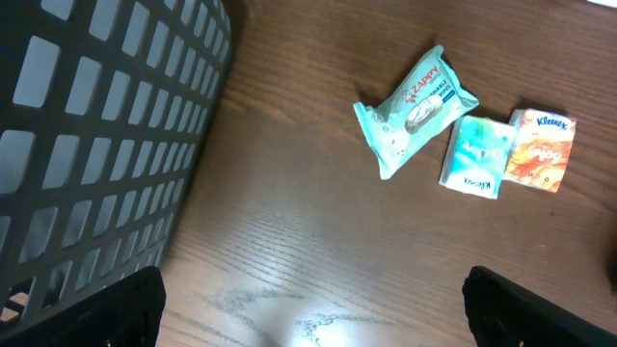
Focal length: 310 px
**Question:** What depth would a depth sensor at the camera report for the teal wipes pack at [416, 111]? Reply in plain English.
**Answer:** About 296 millimetres.

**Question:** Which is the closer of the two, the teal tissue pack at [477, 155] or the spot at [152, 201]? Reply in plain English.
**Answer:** The spot at [152, 201] is the nearer one.

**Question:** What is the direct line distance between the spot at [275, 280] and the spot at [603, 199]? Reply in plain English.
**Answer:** approx 359 millimetres

